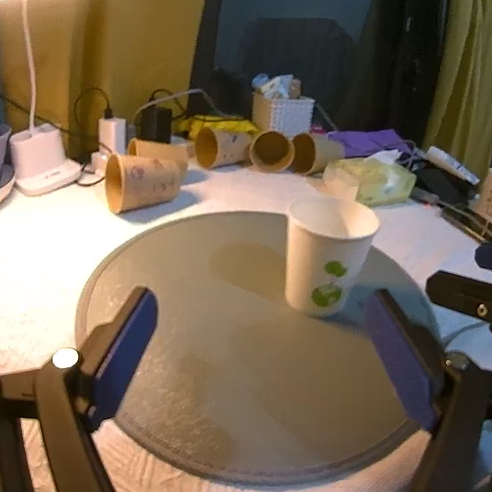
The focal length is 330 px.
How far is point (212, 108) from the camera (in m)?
0.636
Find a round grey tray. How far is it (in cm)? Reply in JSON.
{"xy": [244, 389], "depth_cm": 18.8}
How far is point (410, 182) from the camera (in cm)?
47.7
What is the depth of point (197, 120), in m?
0.584
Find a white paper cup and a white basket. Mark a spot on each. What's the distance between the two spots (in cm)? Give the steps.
White paper cup: pixel (312, 269), depth ≈ 23.1 cm
White basket: pixel (291, 116), depth ≈ 61.2 cm
Gap across the image ≈ 22.6 cm
Depth gap = 61.2 - 23.1 = 38.1 cm
Distance = √(gap across the image² + depth gap²) = √(22.6² + 38.1²) = 44.3 cm
